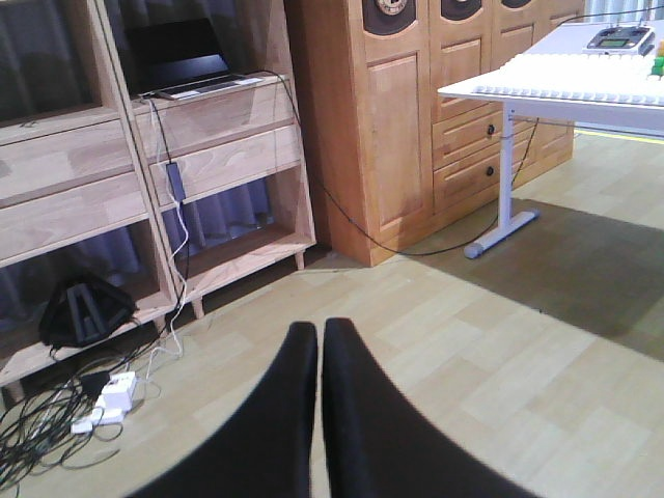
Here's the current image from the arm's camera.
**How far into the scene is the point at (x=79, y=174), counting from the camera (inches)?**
Approximately 56.7 in.

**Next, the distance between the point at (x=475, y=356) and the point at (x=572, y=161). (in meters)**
It comes to 1.756 m.

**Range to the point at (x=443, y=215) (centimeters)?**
That's 225.6 cm.

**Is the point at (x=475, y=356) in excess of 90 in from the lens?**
no

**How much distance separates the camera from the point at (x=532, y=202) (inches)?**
Depth: 94.4 in.

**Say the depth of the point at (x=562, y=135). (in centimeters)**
It's roughly 274.3 cm from the lens.

